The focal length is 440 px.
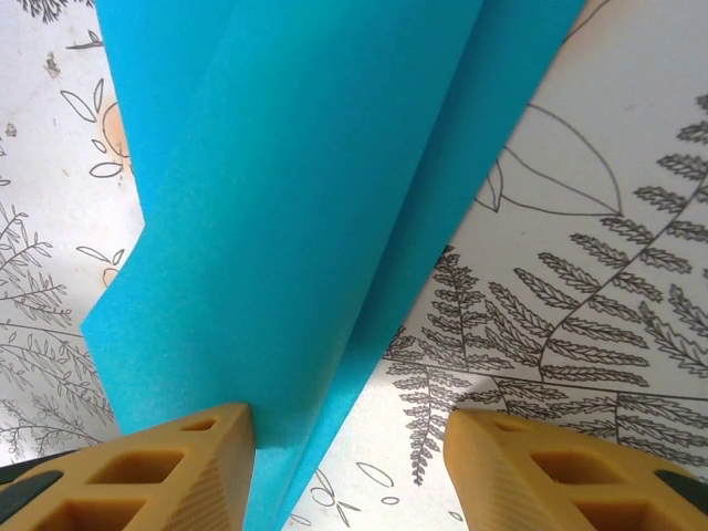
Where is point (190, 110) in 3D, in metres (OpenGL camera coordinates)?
(-0.029, 0.027, -0.076)

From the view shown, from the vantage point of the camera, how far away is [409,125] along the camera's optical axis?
0.066m

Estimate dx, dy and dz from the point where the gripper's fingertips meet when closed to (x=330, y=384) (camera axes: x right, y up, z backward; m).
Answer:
(-0.006, 0.008, -0.001)

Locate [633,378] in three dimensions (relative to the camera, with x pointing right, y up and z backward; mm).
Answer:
(46, -19, -72)

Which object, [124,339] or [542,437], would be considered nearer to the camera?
[542,437]

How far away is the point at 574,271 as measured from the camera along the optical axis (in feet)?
0.228

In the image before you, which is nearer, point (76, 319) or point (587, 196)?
point (587, 196)

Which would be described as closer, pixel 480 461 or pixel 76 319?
pixel 480 461

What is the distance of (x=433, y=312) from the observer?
0.270 ft

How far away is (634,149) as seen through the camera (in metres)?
0.060

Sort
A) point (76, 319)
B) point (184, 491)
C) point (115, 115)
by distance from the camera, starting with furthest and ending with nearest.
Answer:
1. point (76, 319)
2. point (115, 115)
3. point (184, 491)

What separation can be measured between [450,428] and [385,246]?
0.134 feet

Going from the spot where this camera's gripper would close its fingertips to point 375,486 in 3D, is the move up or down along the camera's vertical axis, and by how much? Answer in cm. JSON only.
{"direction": "down", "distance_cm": 2.0}

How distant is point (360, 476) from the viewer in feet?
0.351

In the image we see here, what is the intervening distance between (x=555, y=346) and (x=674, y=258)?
23 mm

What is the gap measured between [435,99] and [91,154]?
0.271 ft

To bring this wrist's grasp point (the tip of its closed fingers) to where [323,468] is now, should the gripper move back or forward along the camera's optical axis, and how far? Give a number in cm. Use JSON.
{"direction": "forward", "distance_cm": 1.8}

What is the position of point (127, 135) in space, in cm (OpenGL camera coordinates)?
(-4.8, 2.7, -9.1)

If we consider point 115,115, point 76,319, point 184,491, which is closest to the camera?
point 184,491

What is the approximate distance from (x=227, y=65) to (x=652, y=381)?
0.283ft

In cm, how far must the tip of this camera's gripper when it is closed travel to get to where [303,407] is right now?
1.2

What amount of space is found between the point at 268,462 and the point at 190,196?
2.57 inches

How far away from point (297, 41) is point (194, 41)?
23 millimetres

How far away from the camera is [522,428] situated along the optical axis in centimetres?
7.8

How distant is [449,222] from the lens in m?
0.074

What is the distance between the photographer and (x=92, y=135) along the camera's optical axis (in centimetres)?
9.9

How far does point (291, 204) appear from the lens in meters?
0.074
